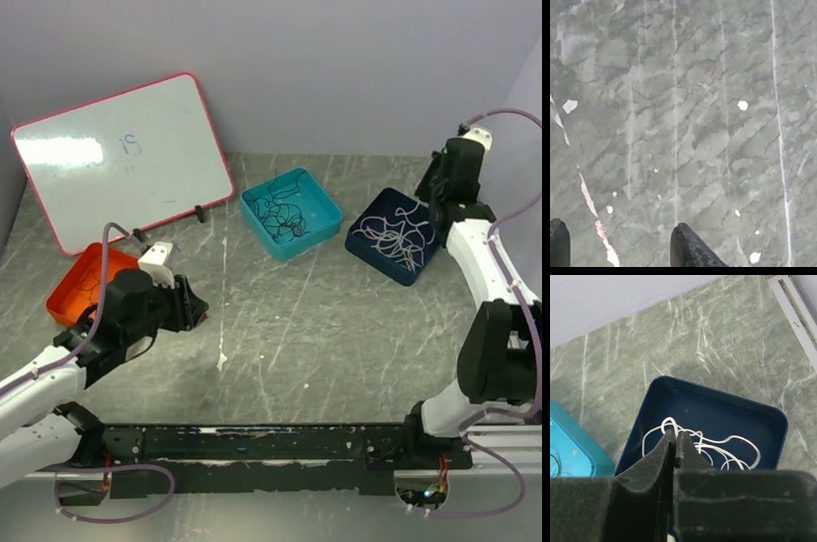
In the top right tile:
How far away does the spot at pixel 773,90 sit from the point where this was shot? about 34.0 centimeters
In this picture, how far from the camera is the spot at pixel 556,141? about 26.4 centimeters
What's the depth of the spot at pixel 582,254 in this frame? about 25.7 centimeters
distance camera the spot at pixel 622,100 about 28.8 centimeters
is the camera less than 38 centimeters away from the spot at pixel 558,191 yep
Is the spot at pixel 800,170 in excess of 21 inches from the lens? nope
